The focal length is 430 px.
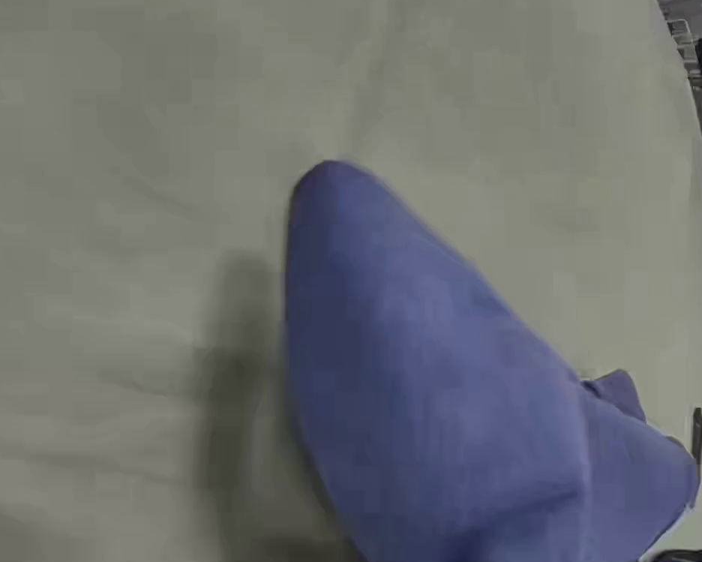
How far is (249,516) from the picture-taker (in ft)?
0.45

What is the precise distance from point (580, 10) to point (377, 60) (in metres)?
0.45

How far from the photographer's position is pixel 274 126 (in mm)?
174

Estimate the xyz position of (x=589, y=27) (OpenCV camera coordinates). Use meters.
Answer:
(0.287, -0.369, 0.467)

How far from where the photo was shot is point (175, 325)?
0.14m

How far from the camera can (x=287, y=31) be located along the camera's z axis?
18.5cm

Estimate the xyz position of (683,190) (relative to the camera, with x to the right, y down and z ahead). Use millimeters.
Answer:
(634, -217, 666)

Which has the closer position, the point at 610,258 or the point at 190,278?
the point at 190,278

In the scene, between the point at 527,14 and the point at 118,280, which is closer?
the point at 118,280

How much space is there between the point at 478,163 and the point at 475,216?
3.7 cm

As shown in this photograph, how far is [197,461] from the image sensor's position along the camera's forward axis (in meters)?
0.13

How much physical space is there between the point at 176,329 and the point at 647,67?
0.96 metres

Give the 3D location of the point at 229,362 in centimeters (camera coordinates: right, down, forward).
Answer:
(-4.3, 2.6, 14.6)

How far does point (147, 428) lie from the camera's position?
0.411 ft

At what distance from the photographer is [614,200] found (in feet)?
1.27

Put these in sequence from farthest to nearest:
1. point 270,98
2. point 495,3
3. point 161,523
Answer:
point 495,3
point 270,98
point 161,523

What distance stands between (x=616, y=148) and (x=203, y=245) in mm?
475

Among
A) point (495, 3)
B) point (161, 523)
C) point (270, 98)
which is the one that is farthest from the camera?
point (495, 3)

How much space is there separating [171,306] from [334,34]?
15.2 cm

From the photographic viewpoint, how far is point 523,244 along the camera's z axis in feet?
0.87

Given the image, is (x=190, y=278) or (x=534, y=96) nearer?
(x=190, y=278)

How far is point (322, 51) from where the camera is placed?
195 mm
